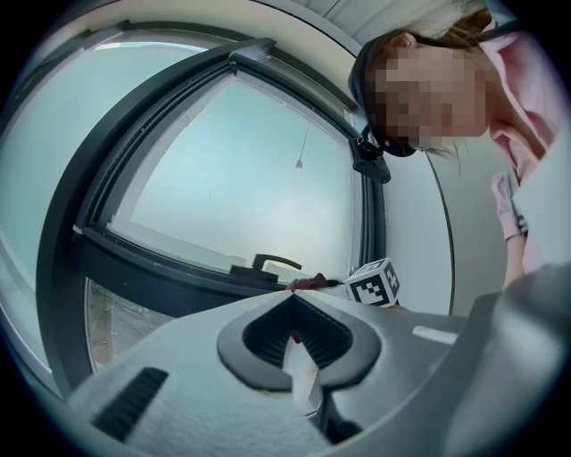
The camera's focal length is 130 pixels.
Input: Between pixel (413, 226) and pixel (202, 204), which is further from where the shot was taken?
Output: pixel (413, 226)
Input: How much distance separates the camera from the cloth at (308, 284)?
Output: around 26.5 centimetres
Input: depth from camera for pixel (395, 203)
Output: around 49.5 centimetres
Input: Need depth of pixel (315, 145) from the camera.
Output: around 54.8 centimetres
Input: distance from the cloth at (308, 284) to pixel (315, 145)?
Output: around 56.0 centimetres
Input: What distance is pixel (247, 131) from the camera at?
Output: around 39.6 centimetres
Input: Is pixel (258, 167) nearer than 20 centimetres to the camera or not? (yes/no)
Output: no
